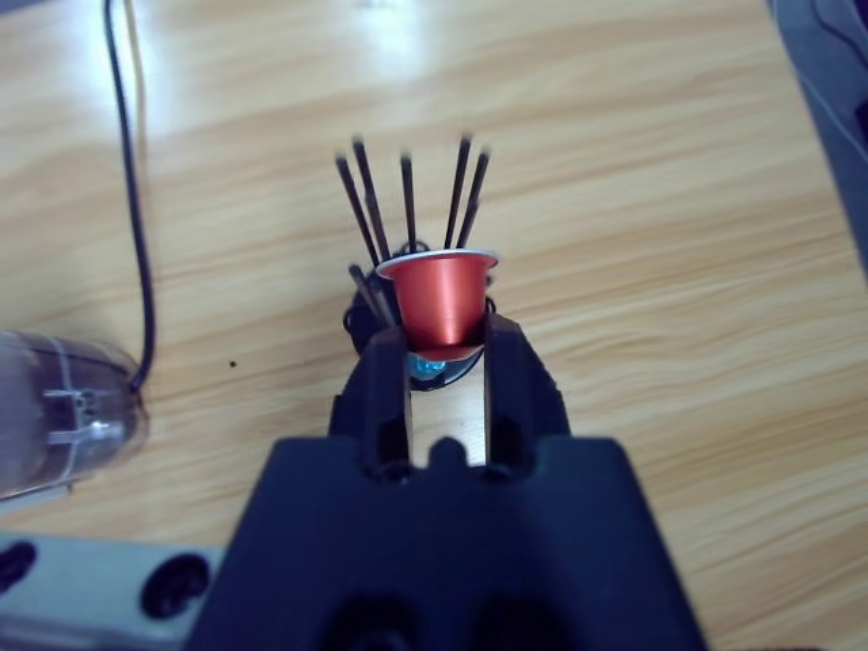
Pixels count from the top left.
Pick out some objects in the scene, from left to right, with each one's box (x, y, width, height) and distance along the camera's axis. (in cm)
1. clear plastic container: [0, 331, 146, 168], 23.3 cm
2. black capsule holder: [343, 241, 153, 151], 31.1 cm

